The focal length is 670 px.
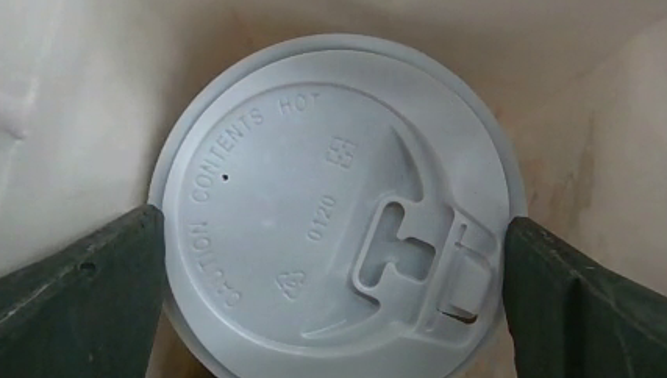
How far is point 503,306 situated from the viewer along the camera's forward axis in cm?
14.4

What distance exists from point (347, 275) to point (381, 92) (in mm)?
40

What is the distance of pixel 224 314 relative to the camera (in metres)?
0.15

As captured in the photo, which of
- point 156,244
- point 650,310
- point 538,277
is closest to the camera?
point 650,310

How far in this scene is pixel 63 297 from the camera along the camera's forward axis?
4.00 inches

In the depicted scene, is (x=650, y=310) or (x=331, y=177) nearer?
(x=650, y=310)

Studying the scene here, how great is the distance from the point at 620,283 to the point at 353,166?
0.208 ft

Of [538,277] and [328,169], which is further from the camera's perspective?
[328,169]

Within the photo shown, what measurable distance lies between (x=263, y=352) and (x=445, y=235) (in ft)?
0.15

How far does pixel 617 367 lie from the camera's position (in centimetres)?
8.1

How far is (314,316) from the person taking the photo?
0.479 feet

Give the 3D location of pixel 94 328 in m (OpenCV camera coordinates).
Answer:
(-0.039, 0.023, 0.112)

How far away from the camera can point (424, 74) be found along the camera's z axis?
145mm

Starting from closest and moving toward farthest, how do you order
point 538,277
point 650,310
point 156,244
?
1. point 650,310
2. point 538,277
3. point 156,244

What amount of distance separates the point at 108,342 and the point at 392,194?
0.06 meters

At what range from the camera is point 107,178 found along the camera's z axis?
138 mm

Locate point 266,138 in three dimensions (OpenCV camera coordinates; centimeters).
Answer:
(-1.5, -1.1, 14.7)

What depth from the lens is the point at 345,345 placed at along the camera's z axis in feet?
0.47

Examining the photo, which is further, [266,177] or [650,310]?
[266,177]

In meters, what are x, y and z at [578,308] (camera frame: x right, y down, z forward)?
(0.036, 0.017, 0.097)

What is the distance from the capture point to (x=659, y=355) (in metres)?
0.07

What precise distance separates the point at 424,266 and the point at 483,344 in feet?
0.07
